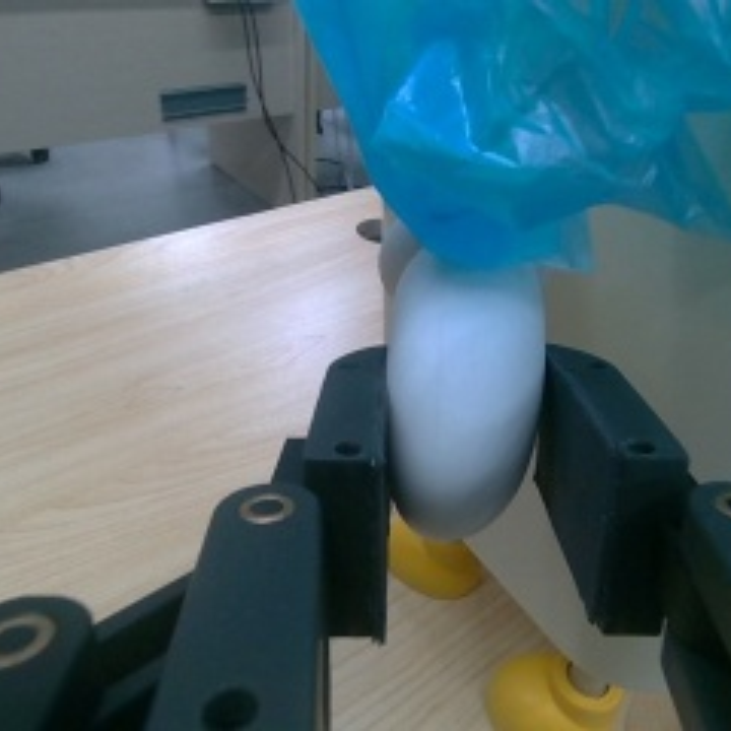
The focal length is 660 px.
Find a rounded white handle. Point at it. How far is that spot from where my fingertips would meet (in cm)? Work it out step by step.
Where the fingertips would meet: at (460, 403), depth ≈ 11.2 cm
Rounded white handle: at (464, 400), depth ≈ 8.5 cm
Ahead = object depth − fingertip depth = 8.5 − 11.2 = -2.7 cm
Right of the fingertips ≈ -0.2 cm
Down from the fingertips ≈ -0.2 cm
Straight-line distance = √(ahead² + right² + down²) = √((-2.7)² + (-0.2)² + (-0.2)²) = 2.7 cm
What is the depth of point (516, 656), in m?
0.27
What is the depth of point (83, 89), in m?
1.34
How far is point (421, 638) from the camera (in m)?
0.27
